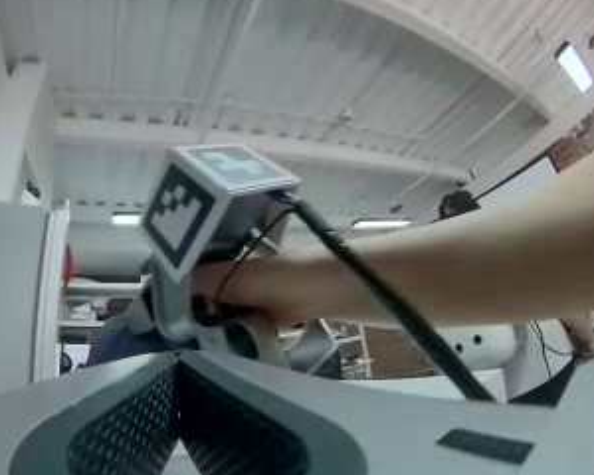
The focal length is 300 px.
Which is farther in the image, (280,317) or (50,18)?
(50,18)

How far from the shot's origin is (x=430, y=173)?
4.23m

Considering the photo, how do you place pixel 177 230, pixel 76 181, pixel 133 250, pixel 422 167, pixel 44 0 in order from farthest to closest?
pixel 422 167
pixel 133 250
pixel 76 181
pixel 44 0
pixel 177 230

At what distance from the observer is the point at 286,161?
3.31 meters

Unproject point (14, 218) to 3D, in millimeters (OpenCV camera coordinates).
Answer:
(-717, -32, 538)

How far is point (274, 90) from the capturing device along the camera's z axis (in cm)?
233.9

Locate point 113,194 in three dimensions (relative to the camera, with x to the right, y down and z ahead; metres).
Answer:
(-2.096, -0.482, 2.983)

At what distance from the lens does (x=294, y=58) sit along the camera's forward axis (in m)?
2.09

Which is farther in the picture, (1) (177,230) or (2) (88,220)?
(2) (88,220)

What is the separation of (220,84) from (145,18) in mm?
669

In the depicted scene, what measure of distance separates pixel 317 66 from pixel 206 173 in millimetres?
2467

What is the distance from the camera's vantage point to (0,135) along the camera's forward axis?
972mm

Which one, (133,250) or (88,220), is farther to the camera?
(133,250)

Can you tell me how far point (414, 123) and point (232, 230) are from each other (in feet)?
12.13

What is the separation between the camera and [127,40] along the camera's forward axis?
4.728 ft

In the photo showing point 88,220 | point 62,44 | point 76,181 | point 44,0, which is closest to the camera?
point 44,0

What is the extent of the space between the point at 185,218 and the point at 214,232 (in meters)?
0.02

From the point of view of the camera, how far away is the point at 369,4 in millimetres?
1581

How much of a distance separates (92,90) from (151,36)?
646mm

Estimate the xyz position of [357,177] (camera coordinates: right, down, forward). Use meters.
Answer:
(0.824, -0.789, 4.140)

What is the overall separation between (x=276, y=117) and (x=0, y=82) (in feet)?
7.36

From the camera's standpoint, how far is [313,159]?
3139 millimetres

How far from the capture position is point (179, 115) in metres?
2.23
